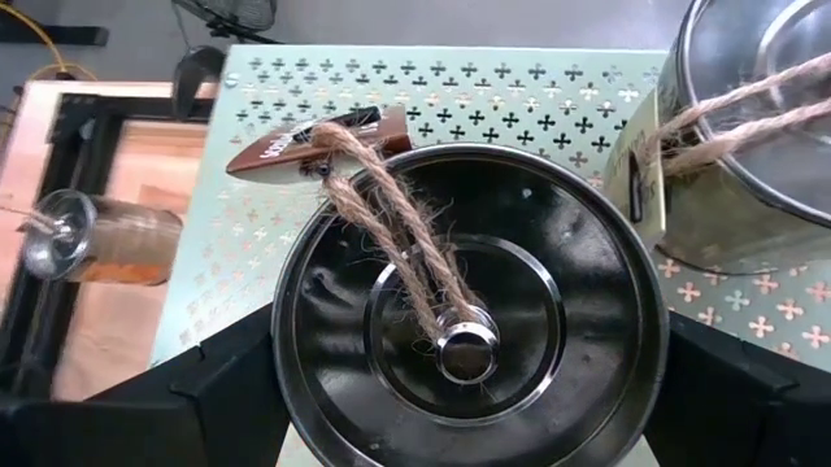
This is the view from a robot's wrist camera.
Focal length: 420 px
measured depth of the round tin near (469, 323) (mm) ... 83
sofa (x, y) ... sofa not visible
